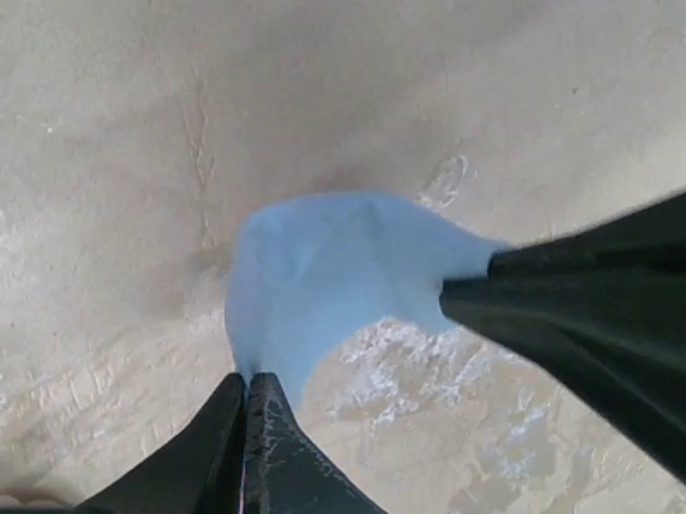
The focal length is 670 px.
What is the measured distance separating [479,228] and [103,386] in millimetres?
157

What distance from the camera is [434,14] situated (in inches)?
9.53

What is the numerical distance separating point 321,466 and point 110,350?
0.17 metres

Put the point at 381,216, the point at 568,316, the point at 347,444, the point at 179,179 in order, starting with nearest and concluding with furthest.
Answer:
1. the point at 568,316
2. the point at 381,216
3. the point at 179,179
4. the point at 347,444

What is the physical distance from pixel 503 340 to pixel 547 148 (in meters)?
0.13

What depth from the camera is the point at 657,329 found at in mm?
111

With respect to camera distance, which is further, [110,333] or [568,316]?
[110,333]

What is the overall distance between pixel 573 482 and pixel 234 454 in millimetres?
268

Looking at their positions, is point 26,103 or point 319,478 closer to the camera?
point 319,478

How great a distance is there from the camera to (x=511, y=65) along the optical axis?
0.26 meters

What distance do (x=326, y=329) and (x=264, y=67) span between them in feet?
0.32

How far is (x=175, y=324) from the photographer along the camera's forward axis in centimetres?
24.0

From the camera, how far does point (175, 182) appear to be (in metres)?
0.23

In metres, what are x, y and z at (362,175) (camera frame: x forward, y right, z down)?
(0.249, 0.007, -0.030)

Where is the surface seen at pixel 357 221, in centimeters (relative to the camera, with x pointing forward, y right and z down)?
(17.7, 0.4, -0.9)

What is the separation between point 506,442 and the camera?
0.998 feet

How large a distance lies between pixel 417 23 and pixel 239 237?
0.10 m

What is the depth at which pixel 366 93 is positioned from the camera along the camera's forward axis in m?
0.24

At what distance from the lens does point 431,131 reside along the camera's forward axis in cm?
25.3

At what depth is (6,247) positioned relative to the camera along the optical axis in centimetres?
21.4

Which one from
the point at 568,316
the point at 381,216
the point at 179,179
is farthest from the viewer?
the point at 179,179

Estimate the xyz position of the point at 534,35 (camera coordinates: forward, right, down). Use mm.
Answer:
(257, 71, -82)

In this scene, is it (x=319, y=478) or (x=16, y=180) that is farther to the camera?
(x=16, y=180)
